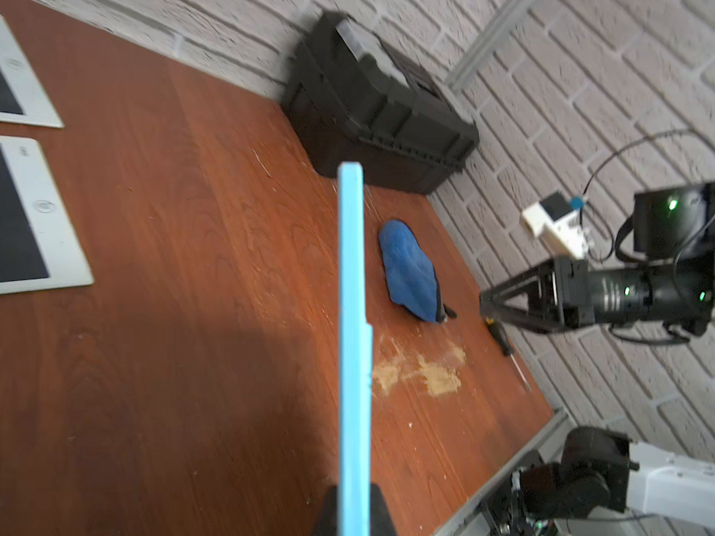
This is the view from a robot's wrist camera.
In this picture, how far from the camera is the blue microfibre cloth located at 411,277?
A. 37 centimeters
B. 53 centimeters
B.
Looking at this picture, how long is the blue microfibre cloth located at 411,277?
A. 11 centimeters
B. 18 centimeters
B.
